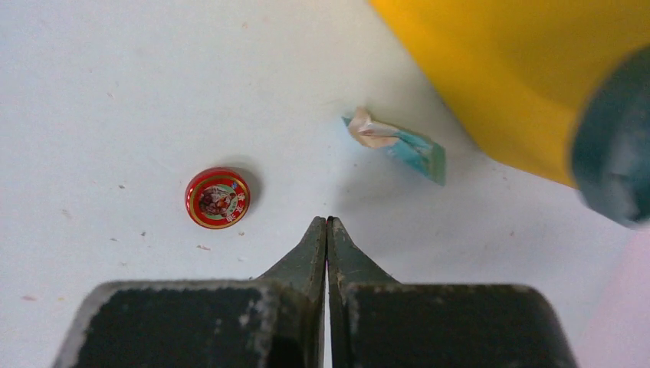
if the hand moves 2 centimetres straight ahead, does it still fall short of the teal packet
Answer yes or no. yes
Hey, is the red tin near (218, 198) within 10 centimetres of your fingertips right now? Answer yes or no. yes
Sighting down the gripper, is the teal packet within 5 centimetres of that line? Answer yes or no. yes
